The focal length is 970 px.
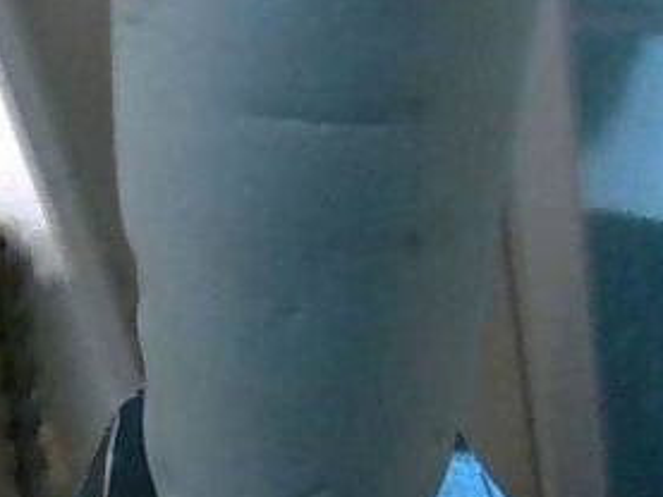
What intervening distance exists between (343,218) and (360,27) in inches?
0.42

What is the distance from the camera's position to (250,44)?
0.177 ft

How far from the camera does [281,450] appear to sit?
6.0cm

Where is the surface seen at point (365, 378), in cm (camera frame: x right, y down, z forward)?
(0.2, 0.8, 5.9)

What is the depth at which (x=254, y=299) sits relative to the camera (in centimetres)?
5.7

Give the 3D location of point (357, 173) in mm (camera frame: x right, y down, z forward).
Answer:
(1, -4, 56)

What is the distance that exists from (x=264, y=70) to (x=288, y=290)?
13mm

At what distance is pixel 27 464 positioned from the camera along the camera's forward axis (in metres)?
0.96

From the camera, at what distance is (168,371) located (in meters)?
0.06

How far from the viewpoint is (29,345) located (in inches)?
36.86

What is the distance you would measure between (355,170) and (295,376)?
1.3 centimetres

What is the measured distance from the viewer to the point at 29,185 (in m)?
0.94

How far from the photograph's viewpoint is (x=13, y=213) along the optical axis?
0.97m

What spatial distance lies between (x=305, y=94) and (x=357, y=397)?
1.8 cm

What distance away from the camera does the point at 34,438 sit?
956mm

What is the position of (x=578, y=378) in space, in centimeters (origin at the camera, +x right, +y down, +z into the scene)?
(20.1, 10.9, 84.0)
